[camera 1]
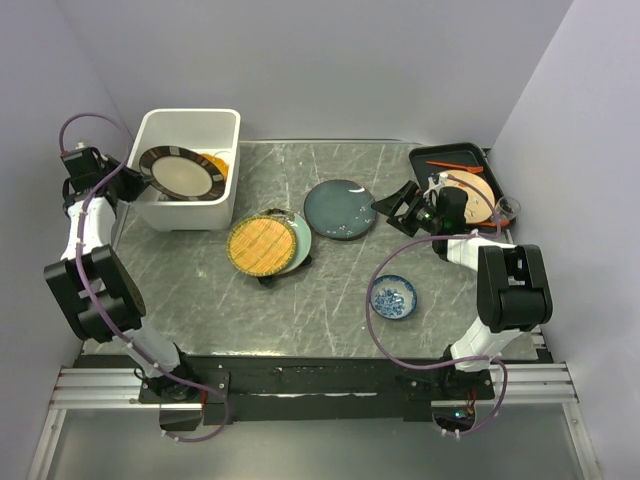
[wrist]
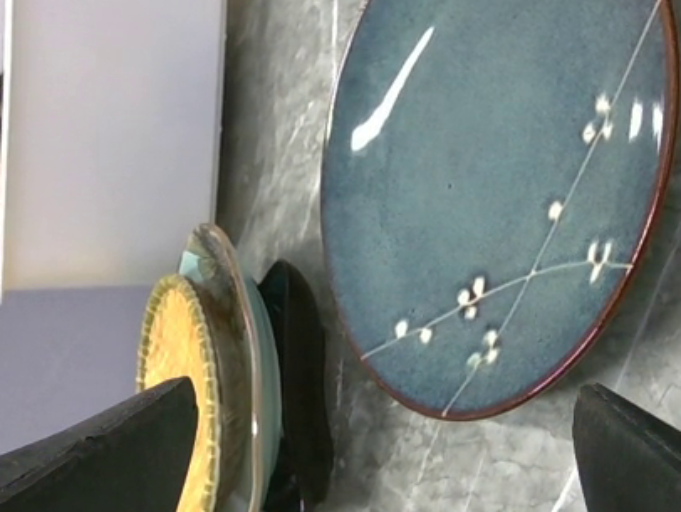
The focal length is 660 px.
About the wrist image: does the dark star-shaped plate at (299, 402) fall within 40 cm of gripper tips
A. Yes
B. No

A. Yes

